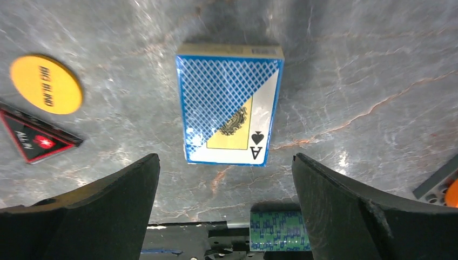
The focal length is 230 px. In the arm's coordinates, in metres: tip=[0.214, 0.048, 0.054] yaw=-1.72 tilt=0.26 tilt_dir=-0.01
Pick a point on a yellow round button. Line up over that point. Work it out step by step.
Yellow round button: pixel (45, 81)
Spot straight below the gripper: (226, 132)
Error right in the picture ≈ -0.134 m
Error up in the picture ≈ 0.031 m
Picture right, in the arm's axes = (cos(yaw), sin(yaw)) = (cos(-1.72), sin(-1.72)) = (-0.149, -0.989)
Picture up, in the arm's axes = (-sin(yaw), cos(yaw)) = (0.989, -0.149)
Move = error right × picture right + error up × picture up = -0.134 × (-0.149, -0.989) + 0.031 × (0.989, -0.149) = (0.051, 0.128) m
Target = tip + move = (0.214, 0.048) + (0.051, 0.128) = (0.265, 0.176) m
Length of the move = √(0.051² + 0.128²) = 0.138 m
Lined up before moving (within 0.02 m)? 0.138 ≥ 0.02, so no
